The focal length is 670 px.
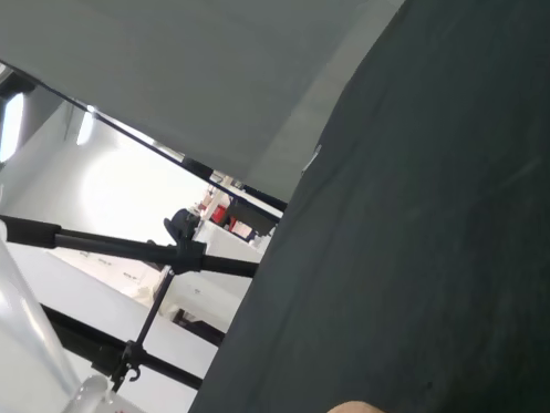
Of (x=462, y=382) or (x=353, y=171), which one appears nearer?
(x=462, y=382)

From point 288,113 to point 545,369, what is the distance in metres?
1.65

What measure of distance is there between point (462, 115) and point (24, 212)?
517.4 centimetres

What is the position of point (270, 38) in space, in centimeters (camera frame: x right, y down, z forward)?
(-1.1, -41.2, 165.2)

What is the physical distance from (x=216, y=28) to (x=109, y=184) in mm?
3669

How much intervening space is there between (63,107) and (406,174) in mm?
5377

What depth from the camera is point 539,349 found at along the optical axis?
6.67 inches

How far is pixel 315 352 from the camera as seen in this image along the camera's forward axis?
1.136 feet

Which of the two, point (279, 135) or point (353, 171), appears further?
point (279, 135)

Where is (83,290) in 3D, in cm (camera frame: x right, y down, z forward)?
(-65.2, 28.7, 229.6)

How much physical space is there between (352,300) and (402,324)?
0.08 m

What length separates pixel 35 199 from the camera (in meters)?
5.14

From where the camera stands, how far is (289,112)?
178.6cm

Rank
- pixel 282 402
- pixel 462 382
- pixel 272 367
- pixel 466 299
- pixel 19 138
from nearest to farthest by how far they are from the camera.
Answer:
pixel 462 382, pixel 466 299, pixel 282 402, pixel 272 367, pixel 19 138

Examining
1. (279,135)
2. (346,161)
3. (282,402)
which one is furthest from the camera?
(279,135)

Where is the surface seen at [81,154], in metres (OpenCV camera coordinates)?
(-1.502, -0.404, 5.221)

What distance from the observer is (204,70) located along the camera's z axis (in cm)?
179.5

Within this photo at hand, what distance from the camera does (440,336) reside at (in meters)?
0.22

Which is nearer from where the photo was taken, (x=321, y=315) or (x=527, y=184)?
(x=527, y=184)

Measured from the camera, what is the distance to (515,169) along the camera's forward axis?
243 millimetres

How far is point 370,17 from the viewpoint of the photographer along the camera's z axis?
1519 mm

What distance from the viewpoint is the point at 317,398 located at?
0.999 ft

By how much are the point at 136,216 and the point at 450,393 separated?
5090 mm
